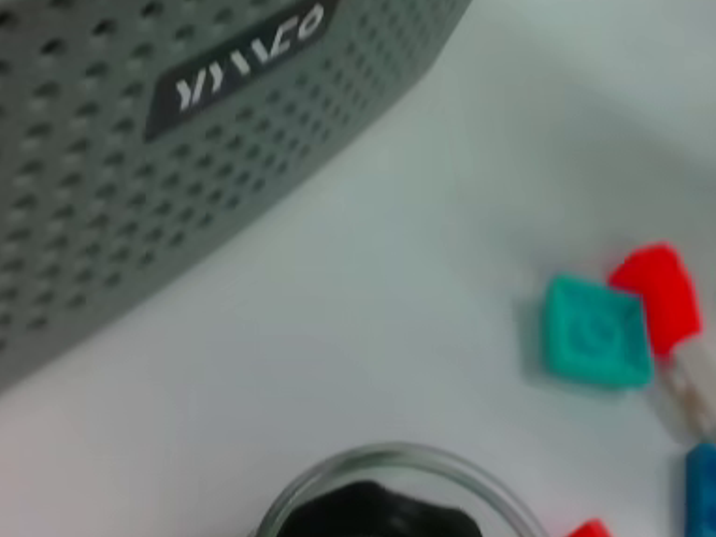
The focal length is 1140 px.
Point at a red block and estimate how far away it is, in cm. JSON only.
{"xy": [655, 275], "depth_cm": 37.5}
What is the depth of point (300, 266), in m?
0.345
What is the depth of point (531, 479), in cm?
32.8
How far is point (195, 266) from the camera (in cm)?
33.0
